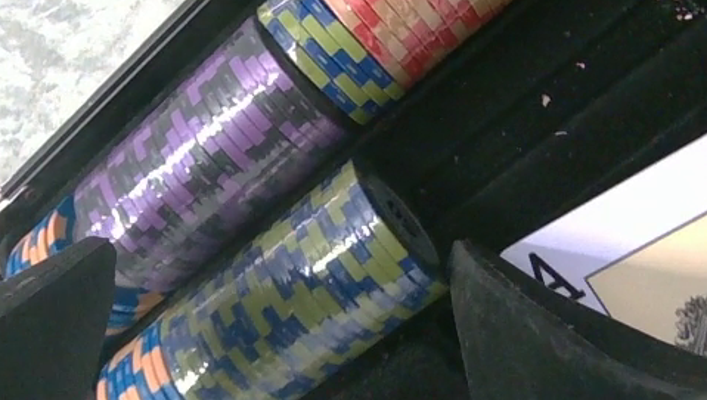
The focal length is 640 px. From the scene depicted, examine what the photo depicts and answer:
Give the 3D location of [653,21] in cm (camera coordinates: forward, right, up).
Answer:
(16.2, 7.4, 4.4)

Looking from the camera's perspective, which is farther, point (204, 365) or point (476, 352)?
point (204, 365)

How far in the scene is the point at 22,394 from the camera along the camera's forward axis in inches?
3.94

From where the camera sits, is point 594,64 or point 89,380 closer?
point 89,380

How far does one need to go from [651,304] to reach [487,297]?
0.050m

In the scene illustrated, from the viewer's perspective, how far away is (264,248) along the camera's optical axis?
6.06 inches

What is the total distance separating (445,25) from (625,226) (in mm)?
61

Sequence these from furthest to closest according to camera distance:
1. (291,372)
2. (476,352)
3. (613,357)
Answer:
(291,372) > (476,352) > (613,357)

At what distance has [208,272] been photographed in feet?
0.551

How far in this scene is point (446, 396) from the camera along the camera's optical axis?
0.595 ft

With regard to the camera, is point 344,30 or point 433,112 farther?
point 433,112

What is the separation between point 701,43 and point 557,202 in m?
0.050

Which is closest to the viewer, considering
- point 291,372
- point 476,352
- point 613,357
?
point 613,357

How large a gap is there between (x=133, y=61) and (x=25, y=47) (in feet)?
0.255

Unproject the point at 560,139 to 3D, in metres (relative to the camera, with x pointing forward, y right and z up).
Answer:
(0.167, 0.052, 0.016)

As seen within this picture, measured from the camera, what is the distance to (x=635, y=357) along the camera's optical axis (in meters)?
0.084

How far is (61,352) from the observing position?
0.116 metres

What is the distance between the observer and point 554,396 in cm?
9.0

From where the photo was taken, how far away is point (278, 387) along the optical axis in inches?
6.08

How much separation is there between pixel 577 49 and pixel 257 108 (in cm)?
8.3

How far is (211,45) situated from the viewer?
161mm

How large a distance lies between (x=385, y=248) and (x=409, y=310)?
0.063 ft

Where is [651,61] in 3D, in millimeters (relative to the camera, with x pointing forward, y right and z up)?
(162, 73, 34)
